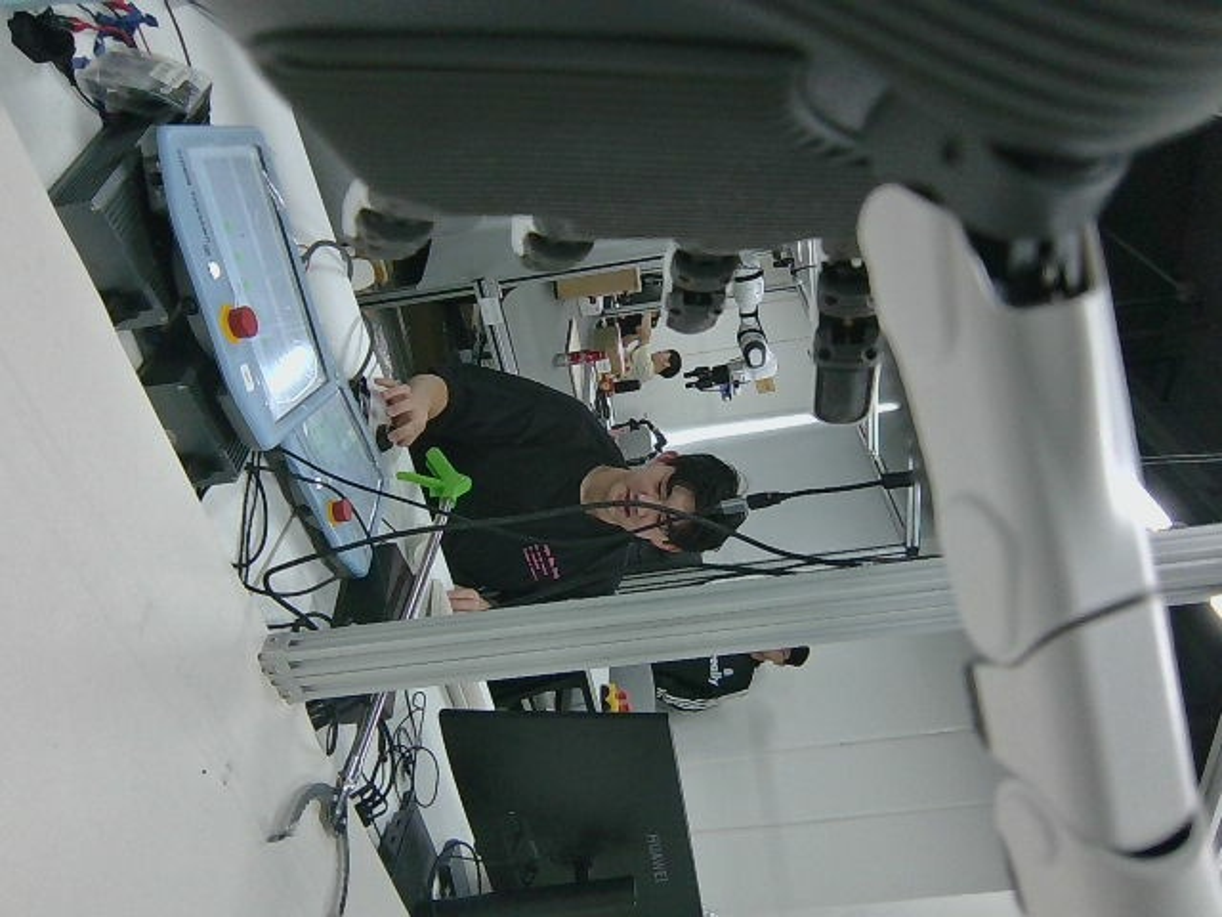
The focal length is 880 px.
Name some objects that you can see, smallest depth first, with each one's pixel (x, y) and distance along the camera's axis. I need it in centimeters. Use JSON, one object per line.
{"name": "clear plastic bag", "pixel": [123, 79], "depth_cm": 79.1}
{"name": "black computer monitor", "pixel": [583, 814], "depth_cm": 123.9}
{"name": "green plastic part", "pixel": [443, 482], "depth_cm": 143.6}

